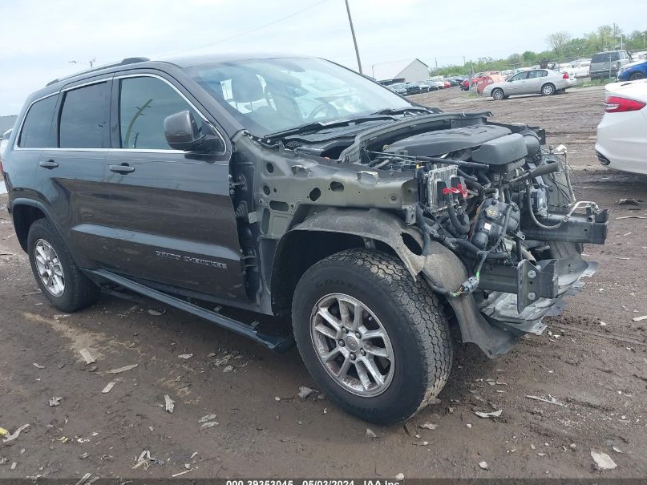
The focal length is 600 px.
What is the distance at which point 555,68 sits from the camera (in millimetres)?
44234

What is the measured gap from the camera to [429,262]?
305cm

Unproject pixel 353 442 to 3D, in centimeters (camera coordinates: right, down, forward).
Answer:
(16, 108, 324)

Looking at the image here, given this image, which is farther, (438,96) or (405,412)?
(438,96)

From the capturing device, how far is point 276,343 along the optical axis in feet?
11.9

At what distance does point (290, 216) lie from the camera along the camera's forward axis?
3.43 meters

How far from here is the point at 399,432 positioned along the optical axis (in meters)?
3.28

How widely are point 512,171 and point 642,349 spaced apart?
57.6 inches

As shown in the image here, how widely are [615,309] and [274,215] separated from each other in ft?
8.83

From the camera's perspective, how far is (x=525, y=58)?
75.7 metres

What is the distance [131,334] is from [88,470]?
6.18 ft

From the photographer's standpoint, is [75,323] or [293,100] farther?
[75,323]

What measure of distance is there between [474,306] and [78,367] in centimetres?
307

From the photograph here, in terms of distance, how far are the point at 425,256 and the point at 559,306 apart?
1122mm

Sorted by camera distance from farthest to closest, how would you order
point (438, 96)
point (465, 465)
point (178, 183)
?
point (438, 96)
point (178, 183)
point (465, 465)

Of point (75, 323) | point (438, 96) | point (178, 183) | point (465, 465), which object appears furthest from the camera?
point (438, 96)

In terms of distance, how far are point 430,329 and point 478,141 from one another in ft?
3.71

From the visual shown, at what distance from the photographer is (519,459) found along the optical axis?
2.94 m

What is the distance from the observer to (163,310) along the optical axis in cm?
549

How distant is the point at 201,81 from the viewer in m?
3.97

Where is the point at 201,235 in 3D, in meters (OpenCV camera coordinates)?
(-0.79, -0.05, 3.88)

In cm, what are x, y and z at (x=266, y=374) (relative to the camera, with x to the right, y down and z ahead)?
(-39, 90, 407)

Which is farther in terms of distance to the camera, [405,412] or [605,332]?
[605,332]
